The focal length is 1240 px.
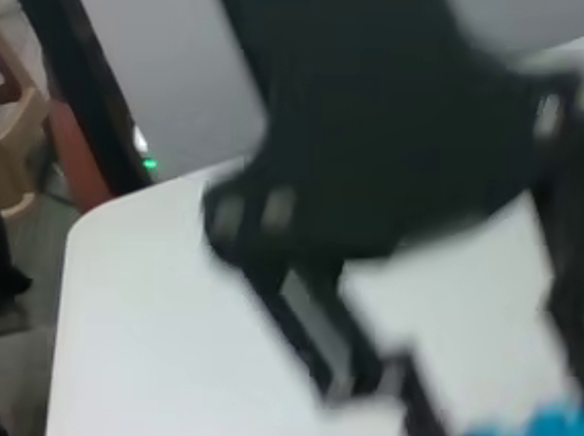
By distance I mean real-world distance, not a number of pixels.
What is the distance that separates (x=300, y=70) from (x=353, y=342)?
0.072 meters

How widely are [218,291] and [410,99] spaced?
1.170 ft

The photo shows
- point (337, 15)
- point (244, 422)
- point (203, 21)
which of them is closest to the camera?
point (337, 15)

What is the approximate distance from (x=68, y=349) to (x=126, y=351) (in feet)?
0.119

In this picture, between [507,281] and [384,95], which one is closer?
[384,95]

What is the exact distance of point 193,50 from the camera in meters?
0.820

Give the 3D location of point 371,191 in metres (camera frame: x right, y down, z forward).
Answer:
(0.018, -0.006, 0.286)

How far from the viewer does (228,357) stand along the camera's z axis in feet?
1.897

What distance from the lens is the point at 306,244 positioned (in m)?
0.291

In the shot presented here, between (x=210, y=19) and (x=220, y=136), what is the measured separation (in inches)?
3.40

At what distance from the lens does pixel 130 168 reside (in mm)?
1208

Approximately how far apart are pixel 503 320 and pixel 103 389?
0.629 feet

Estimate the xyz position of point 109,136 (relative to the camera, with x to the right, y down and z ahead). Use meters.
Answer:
(-0.174, -0.078, 1.190)

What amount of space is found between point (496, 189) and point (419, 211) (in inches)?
0.75

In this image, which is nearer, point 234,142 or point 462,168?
point 462,168

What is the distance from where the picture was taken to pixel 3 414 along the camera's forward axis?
6.142 feet

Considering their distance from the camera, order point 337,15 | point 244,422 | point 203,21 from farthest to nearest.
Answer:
point 203,21 > point 244,422 > point 337,15

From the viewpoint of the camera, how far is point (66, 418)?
1.898 feet

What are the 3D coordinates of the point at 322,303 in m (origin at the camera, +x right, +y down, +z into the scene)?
(0.008, 0.021, 0.305)

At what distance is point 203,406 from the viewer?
552mm

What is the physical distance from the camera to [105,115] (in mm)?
1177

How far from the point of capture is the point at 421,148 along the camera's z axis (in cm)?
28.5

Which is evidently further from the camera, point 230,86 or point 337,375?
point 230,86
